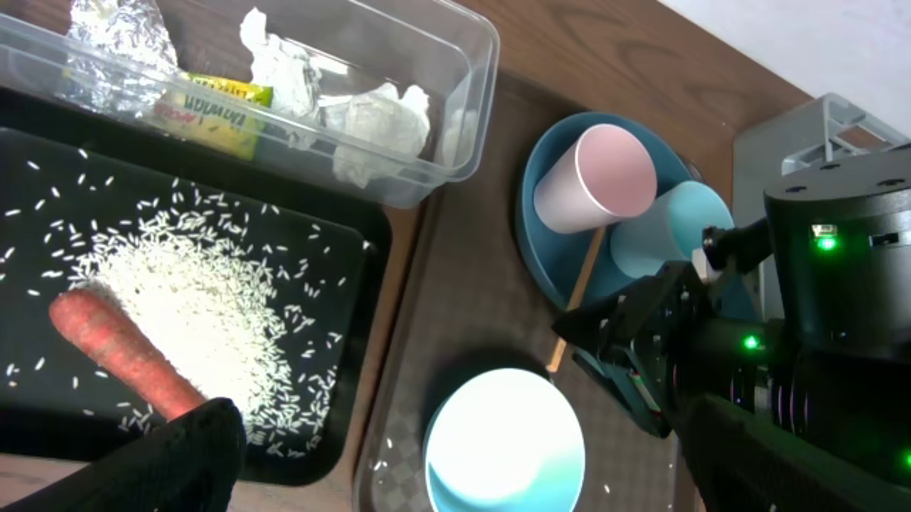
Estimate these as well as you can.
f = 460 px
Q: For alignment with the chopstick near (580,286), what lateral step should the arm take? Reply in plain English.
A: Estimate: 96 millimetres right.
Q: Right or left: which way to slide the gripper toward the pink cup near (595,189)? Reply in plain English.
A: Pretty sure it's right.
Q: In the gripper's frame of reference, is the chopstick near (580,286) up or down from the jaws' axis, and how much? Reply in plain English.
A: For the arm to point straight at the chopstick near (580,286), its up/down shift in the end effector's frame is 110 millimetres down.
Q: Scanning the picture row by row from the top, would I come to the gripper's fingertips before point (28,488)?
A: Yes.
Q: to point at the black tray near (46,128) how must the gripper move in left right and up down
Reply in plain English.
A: 264 millimetres left and 17 millimetres up, roughly.
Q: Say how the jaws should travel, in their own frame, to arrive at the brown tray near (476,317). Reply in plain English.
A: It's 14 millimetres right, 138 millimetres down and 246 millimetres forward in the gripper's frame.
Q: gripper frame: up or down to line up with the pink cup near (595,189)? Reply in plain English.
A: To aim directly at the pink cup near (595,189), the end effector must shift, in its own frame, down.
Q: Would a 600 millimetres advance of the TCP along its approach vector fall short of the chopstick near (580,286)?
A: No
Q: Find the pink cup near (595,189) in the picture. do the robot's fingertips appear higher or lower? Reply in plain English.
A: The robot's fingertips are lower in the picture.
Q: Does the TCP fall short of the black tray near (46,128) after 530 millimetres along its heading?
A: No
